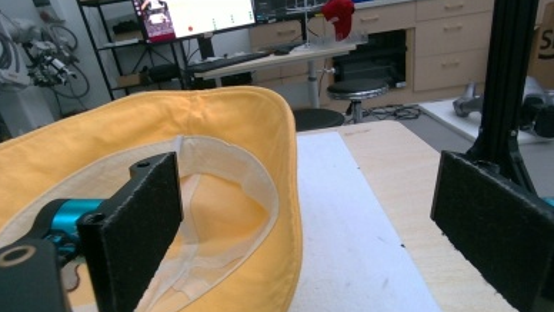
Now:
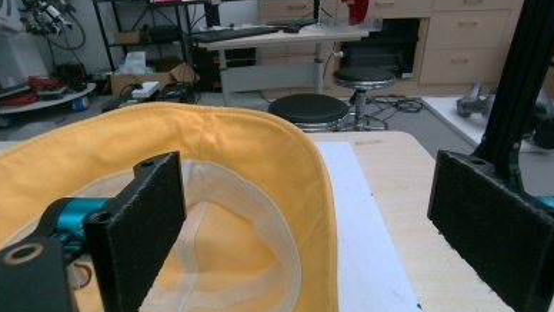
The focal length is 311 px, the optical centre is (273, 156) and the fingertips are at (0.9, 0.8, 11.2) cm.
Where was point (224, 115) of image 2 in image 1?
[208, 95]
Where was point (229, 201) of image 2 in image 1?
[218, 169]
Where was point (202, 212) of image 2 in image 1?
[195, 183]
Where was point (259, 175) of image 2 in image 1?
[241, 137]
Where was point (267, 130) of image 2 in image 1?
[245, 99]
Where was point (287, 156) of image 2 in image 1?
[261, 114]
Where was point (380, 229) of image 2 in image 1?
[367, 193]
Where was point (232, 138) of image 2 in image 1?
[215, 111]
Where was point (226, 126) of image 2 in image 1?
[210, 104]
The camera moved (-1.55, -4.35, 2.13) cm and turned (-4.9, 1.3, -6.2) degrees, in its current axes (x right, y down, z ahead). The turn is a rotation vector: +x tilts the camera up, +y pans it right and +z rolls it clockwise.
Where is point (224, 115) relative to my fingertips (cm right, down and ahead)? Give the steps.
Same point in image 1: (208, 95)
Lens distortion: small
With the camera's turn undone = (208, 95) rotated by (4.9, -1.3, 6.2) degrees = (208, 59)
Parallax in y = 59 - 115 = -56 px
Pixels from centre = 59 - 156 = -97 px
Depth = (focal length × move down - pixels from centre × move ahead) / parallax = (311 × (-4.35) - (-97) × 2.13) / (-56) = (-1352.85 - (-206.61)) / (-56) = -1146.24 / (-56) = 20.5 cm
Right of the camera = (x - centre x) × depth / focal length = (224 - 273) × 20.5 / 311 = -3.2 cm
Down from the camera = (y - centre y) × depth / focal length = (115 - 156) × 20.5 / 311 = -2.7 cm
Offset = (right, down, depth) - fingertips = (-3.2, -2.7, 20.5) - (0.9, 0.8, 11.2) = (-4.1, -3.5, 9.3) cm
Between the fingers? no
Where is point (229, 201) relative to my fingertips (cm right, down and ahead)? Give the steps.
Same point in image 1: (218, 169)
Lens distortion: small
With the camera's turn undone = (218, 169) rotated by (4.9, -1.3, 6.2) degrees = (211, 136)
Parallax in y = 136 - 201 = -65 px
Pixels from centre = 136 - 156 = -20 px
Depth = (focal length × move down - pixels from centre × move ahead) / parallax = (311 × (-4.35) - (-20) × 2.13) / (-65) = (-1352.85 - (-42.6)) / (-65) = -1310.25 / (-65) = 20.2 cm
Right of the camera = (x - centre x) × depth / focal length = (229 - 273) × 20.2 / 311 = -2.9 cm
Down from the camera = (y - centre y) × depth / focal length = (201 - 156) × 20.2 / 311 = 2.9 cm
Offset = (right, down, depth) - fingertips = (-2.9, 2.9, 20.2) - (0.9, 0.8, 11.2) = (-3.8, 2.1, 9.0) cm
Between the fingers? no
